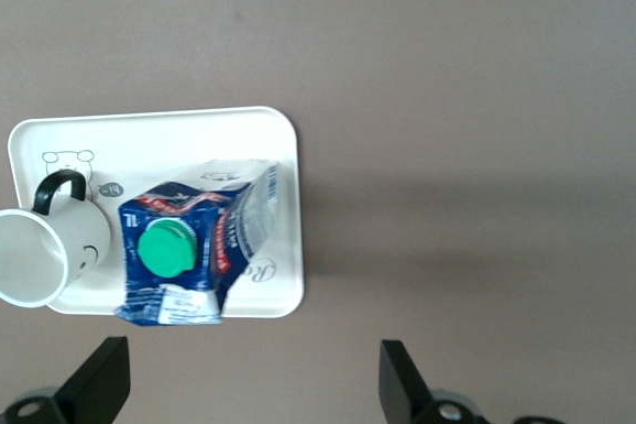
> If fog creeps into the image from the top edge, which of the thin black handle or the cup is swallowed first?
the thin black handle
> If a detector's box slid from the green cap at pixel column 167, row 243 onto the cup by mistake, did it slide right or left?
left
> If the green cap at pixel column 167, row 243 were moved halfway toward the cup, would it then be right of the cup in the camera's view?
yes
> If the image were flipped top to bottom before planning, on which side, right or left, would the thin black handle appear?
left
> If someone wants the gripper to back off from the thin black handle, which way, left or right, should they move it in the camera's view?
right
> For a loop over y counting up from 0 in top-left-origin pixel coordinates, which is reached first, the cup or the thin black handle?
the thin black handle
